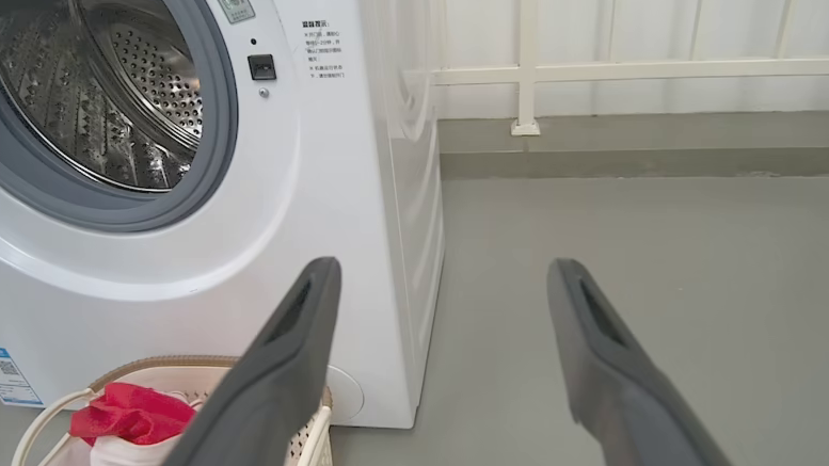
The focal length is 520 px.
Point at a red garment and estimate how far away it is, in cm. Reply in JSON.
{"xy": [136, 414], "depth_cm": 48.2}
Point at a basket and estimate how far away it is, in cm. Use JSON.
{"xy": [169, 373], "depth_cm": 61.5}
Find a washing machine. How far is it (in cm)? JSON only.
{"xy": [93, 46], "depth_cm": 82.2}
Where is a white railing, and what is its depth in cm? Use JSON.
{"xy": [525, 69], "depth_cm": 130.6}
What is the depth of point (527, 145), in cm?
131.3
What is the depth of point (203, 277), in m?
0.57
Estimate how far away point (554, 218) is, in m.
1.15
